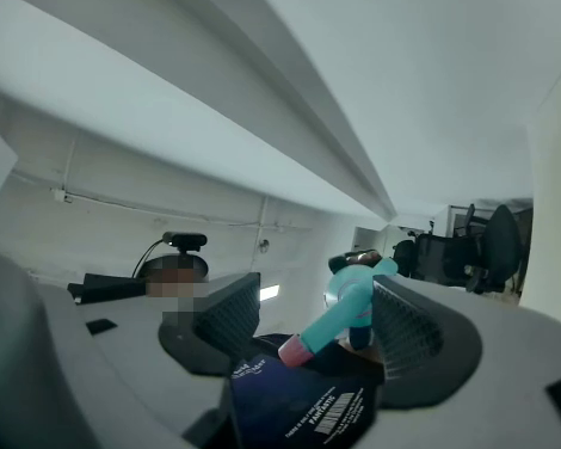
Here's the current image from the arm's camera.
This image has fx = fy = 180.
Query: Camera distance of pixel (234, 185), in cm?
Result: 218
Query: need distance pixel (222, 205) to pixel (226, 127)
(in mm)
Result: 1904
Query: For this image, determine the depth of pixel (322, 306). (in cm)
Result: 360
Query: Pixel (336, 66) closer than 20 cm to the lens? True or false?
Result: False
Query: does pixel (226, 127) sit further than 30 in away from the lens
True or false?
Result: False
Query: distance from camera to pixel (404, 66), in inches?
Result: 9
